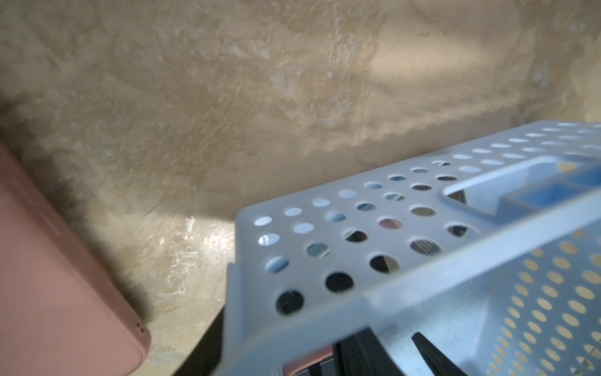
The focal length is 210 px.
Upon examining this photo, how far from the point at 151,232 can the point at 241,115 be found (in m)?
0.072

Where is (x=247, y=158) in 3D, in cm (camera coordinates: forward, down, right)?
(10.8, -1.2, -2.3)

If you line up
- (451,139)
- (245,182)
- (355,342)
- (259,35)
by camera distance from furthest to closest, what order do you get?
(451,139)
(245,182)
(259,35)
(355,342)

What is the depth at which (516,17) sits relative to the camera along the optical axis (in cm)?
12.5

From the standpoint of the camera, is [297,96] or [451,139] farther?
[451,139]

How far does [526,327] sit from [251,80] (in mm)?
312

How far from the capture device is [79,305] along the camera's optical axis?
92 millimetres

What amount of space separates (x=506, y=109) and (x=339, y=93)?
130 millimetres

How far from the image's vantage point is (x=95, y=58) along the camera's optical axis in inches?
3.11

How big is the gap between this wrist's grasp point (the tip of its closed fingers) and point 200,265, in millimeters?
58

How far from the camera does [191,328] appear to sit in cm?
13.3

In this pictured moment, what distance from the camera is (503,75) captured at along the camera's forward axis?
0.446 feet

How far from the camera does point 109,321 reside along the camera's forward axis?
0.099m

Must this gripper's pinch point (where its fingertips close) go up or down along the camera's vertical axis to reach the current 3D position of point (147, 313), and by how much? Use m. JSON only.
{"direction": "down", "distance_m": 0.021}

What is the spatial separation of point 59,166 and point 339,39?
0.440 ft

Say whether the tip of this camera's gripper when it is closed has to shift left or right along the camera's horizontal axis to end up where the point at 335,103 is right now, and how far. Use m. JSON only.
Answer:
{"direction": "right", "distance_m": 0.023}

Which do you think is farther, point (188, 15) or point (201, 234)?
point (201, 234)

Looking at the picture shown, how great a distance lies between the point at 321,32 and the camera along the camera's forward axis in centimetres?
9.8

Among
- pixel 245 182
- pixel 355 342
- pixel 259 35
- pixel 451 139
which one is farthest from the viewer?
pixel 451 139

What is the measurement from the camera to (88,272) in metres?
0.092

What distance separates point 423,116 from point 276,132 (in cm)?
9.3

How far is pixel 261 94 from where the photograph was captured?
0.100 m

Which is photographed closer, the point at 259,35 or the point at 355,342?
the point at 355,342

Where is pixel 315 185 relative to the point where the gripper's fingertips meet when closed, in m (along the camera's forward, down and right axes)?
(0.029, -0.049, 0.014)

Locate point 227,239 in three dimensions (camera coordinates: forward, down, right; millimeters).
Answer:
(120, 30, -36)

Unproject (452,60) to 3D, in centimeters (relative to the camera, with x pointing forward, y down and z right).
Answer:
(12.2, -6.6, 9.4)

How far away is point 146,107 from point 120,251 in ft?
0.227
